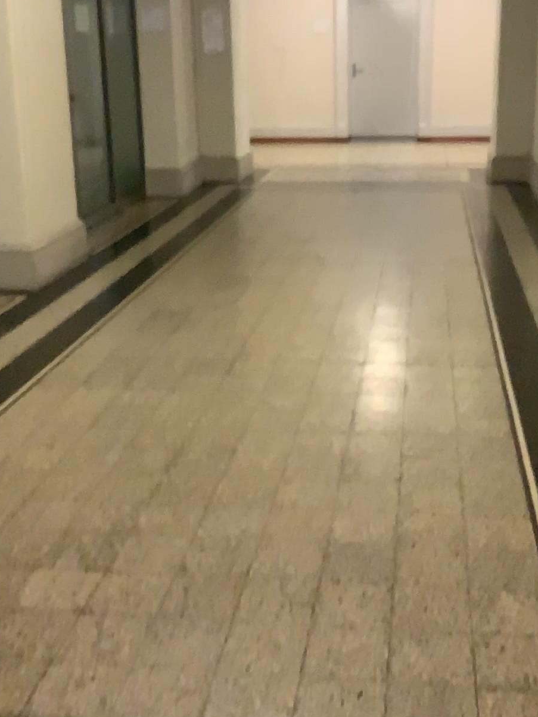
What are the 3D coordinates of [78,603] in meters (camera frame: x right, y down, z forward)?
(-0.50, 0.64, 2.62)

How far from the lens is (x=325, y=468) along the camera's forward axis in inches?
131

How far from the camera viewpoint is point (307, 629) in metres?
2.47

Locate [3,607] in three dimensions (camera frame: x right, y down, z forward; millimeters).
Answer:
(-692, 646, 2619)

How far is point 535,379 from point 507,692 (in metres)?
2.06

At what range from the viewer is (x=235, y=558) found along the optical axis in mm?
2810

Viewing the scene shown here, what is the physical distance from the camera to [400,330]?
473 cm

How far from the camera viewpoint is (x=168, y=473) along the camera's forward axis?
334 cm

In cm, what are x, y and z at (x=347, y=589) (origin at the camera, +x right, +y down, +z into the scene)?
(21, 62, 263)

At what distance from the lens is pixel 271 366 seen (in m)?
4.33

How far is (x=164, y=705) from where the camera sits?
7.30 ft

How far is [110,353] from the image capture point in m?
4.58

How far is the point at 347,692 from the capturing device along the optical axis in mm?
2234
